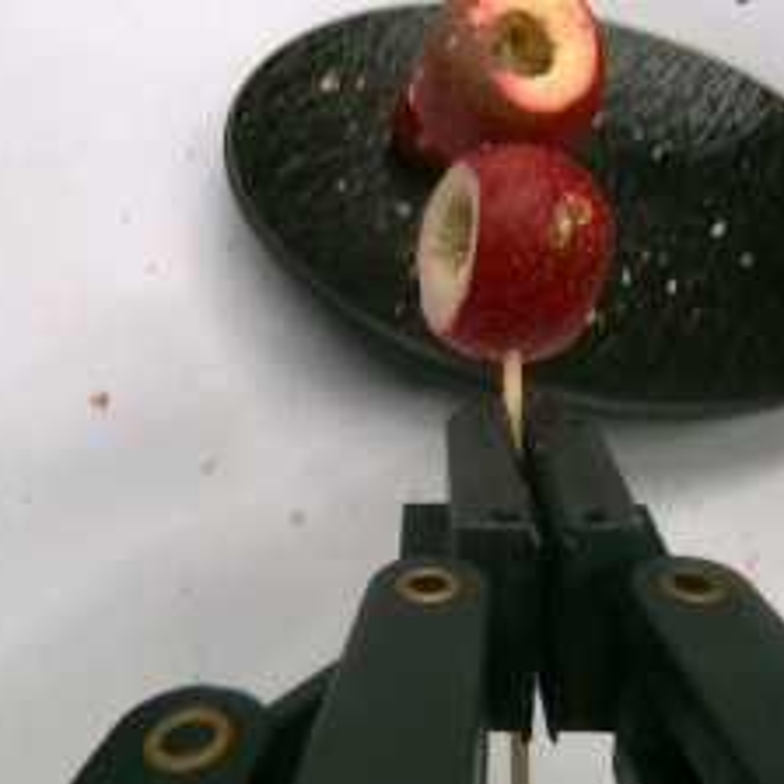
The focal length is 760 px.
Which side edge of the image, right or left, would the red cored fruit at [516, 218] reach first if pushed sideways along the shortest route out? right
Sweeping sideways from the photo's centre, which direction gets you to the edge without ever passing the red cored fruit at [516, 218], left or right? left
